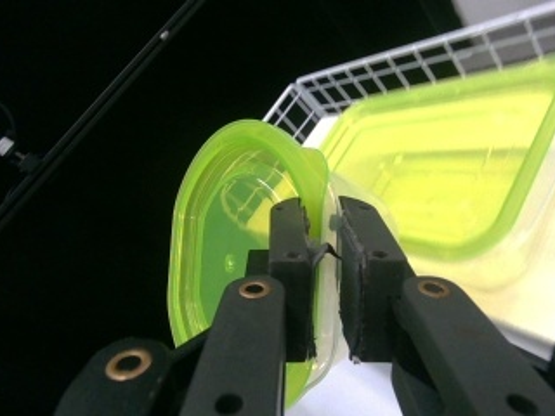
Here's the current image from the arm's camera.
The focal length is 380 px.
Of pixel (212, 108) and pixel (443, 238), the camera is farther from pixel (212, 108).
Between pixel (392, 137) and pixel (130, 104), the one closer to the camera is pixel (392, 137).
As the crow flies, pixel (212, 108) to pixel (162, 269) is 55 centimeters.
In camera coordinates, pixel (176, 141) has a depth of 118 centimeters.
distance from pixel (443, 238) to pixel (130, 104) is roughly 112 centimeters
The distance of pixel (392, 137) from pixel (172, 96) is about 104 centimeters.
In camera coordinates, pixel (172, 96) has a depth of 115 centimeters.
Pixel (162, 269) lies at roughly 124 centimeters from the camera.
